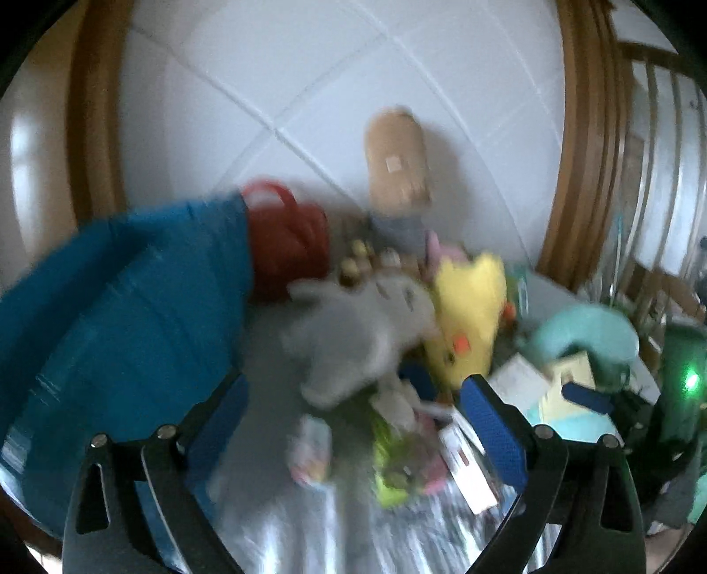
Locate a white box with one point. Return JSON.
=> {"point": [517, 379]}
is there a yellow plush here
Return JSON.
=> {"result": true}
I want to know how far the grey plush is from the camera. Report lengths in cm. Return JSON.
=> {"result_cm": 37.7}
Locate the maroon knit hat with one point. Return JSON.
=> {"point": null}
